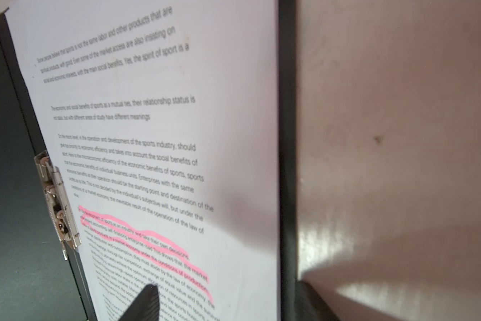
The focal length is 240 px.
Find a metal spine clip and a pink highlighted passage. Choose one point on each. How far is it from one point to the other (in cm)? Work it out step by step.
Metal spine clip: pixel (48, 173), depth ≈ 21.4 cm
Pink highlighted passage: pixel (106, 221), depth ≈ 18.1 cm
Offset in the image plane ≈ 7.4 cm
Depth offset = 21.4 - 18.1 = 3.3 cm
Total distance = √(offset in the image plane² + depth offset²) = √(7.4² + 3.3²) = 8.1 cm
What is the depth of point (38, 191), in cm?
22.5
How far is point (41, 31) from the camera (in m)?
0.158
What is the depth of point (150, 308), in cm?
8.4
